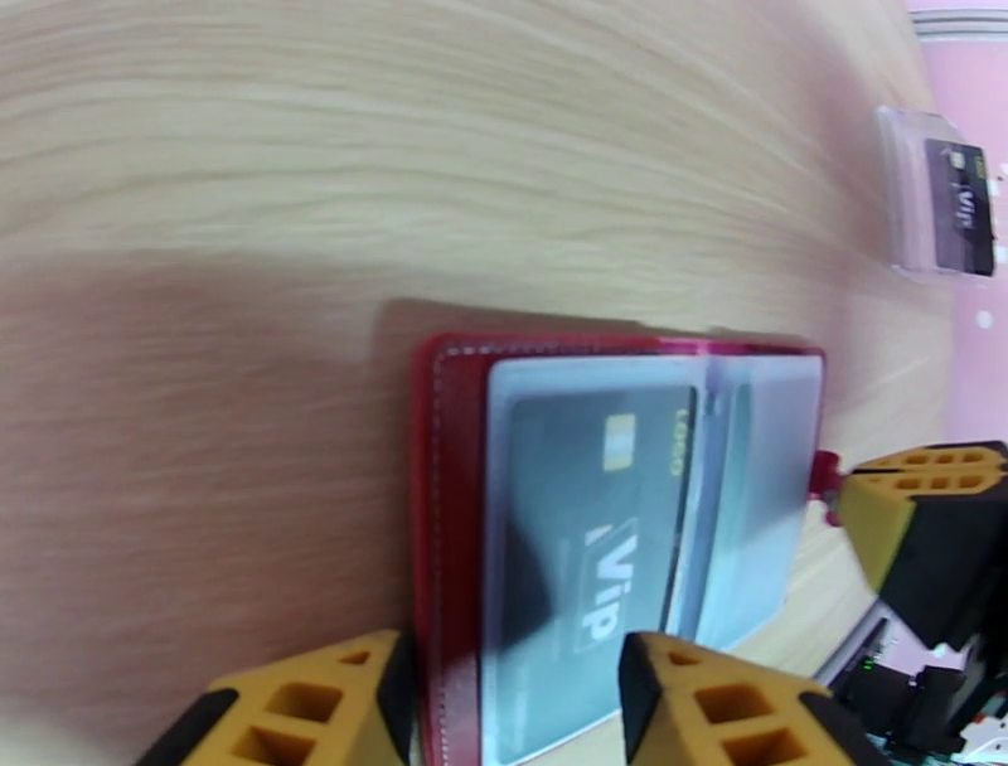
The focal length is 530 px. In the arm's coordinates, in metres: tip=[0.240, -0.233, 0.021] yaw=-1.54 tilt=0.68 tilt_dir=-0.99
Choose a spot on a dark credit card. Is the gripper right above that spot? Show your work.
Dark credit card: pixel (604, 528)
Spot straight below the gripper: (507, 641)
Gap right in the picture ≈ 0.024 m
Gap up in the picture ≈ 0.018 m
Picture right, in the arm's axes = (cos(yaw), sin(yaw)) = (cos(-1.54), sin(-1.54)) = (0.031, -1.000)
Picture up, in the arm's axes = (-sin(yaw), cos(yaw)) = (1.000, 0.031)
Move = gap right × picture right + gap up × picture up = 0.024 × (0.031, -1.000) + 0.018 × (1.000, 0.031) = (0.019, -0.023) m
Target = tip + move = (0.240, -0.233) + (0.019, -0.023) = (0.259, -0.256) m
Distance to move = √(0.019² + (-0.023)²) = 0.030 m
Lined up (within 0.02 m)? 0.030 ≥ 0.02, so no
